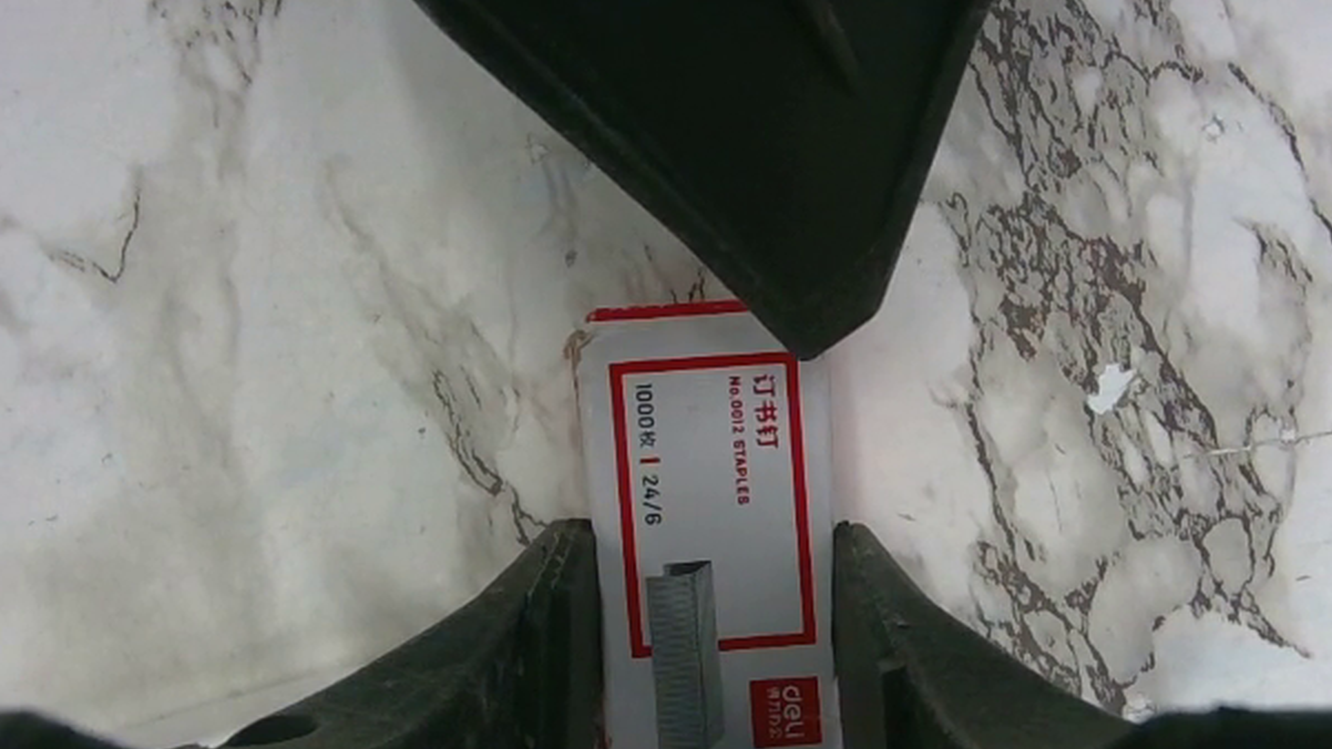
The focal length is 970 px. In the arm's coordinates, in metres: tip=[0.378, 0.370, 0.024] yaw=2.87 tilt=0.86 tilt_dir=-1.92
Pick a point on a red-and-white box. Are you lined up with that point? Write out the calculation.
Red-and-white box: pixel (697, 397)
Going straight down, the gripper lands at: (718, 542)
Offset right in the picture ≈ -0.004 m
Offset up in the picture ≈ 0.022 m
Picture right, in the arm's axes = (cos(yaw), sin(yaw)) = (cos(2.87), sin(2.87)) = (-0.963, 0.268)
Picture up, in the arm's axes = (-sin(yaw), cos(yaw)) = (-0.268, -0.963)
Move = offset right * picture right + offset up * picture up = -0.004 * (-0.963, 0.268) + 0.022 * (-0.268, -0.963) = (-0.002, -0.022) m
New position = tip + move = (0.378, 0.370) + (-0.002, -0.022) = (0.376, 0.348) m
Length of the move = sqrt((-0.002)^2 + (-0.022)^2) = 0.022 m
Lined up (within 0.02 m)? 0.022 >= 0.02, so no
